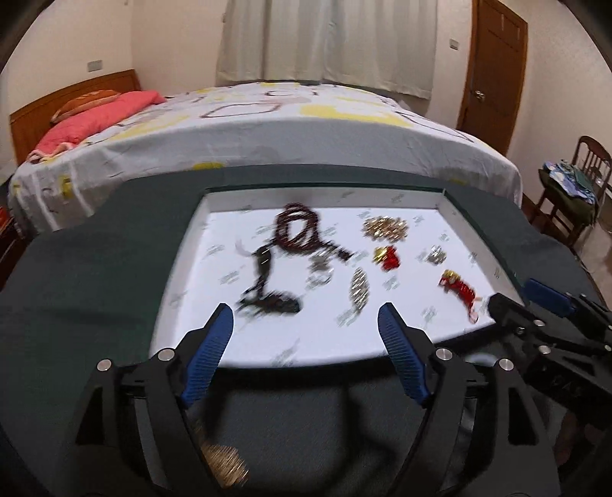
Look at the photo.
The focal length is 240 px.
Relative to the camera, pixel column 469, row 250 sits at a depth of 24.1cm.
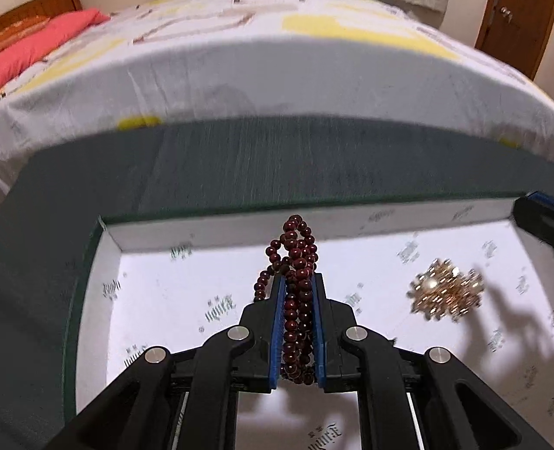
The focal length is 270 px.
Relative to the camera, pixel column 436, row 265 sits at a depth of 14.8cm.
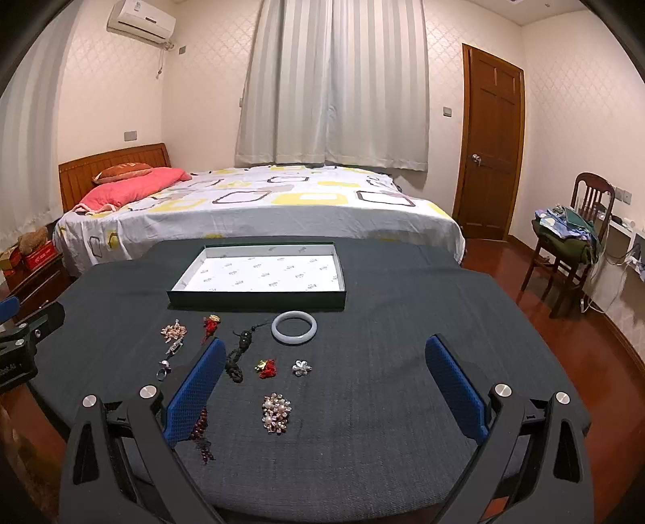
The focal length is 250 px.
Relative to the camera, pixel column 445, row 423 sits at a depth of 21.8cm.
